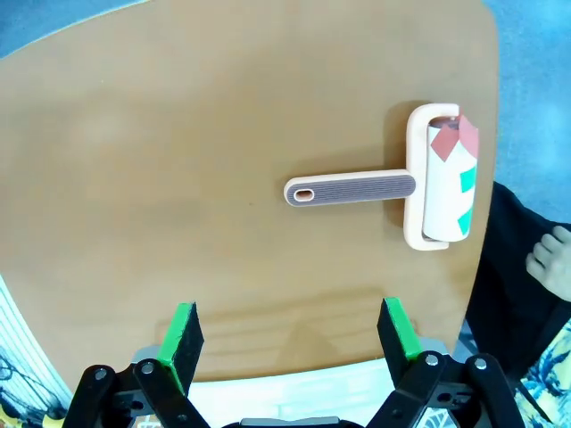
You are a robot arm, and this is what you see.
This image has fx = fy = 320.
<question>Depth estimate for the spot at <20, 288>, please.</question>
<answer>Around 12 inches.</answer>
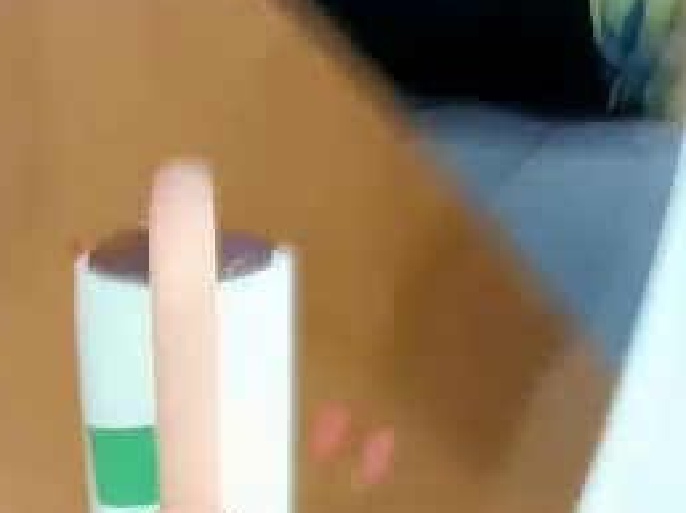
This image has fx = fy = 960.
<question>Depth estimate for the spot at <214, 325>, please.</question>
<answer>Around 6 inches.</answer>
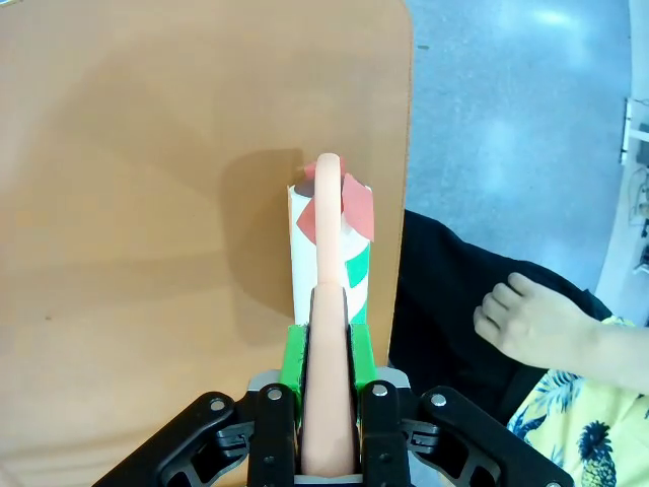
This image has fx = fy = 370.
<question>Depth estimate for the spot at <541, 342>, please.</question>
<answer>Around 13 inches.</answer>
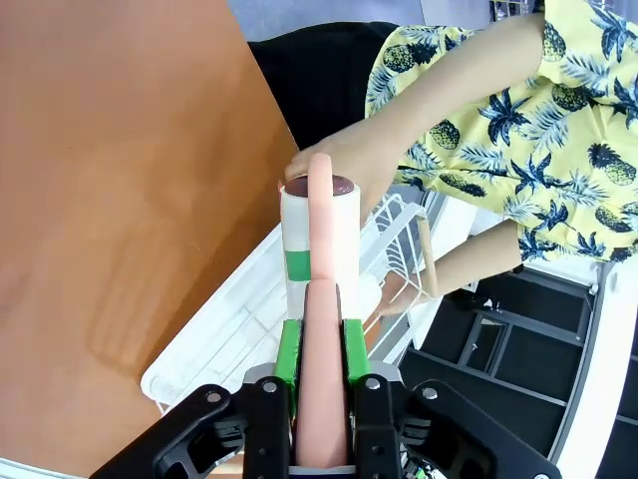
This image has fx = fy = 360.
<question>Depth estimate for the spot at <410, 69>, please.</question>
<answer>Around 21 inches.</answer>
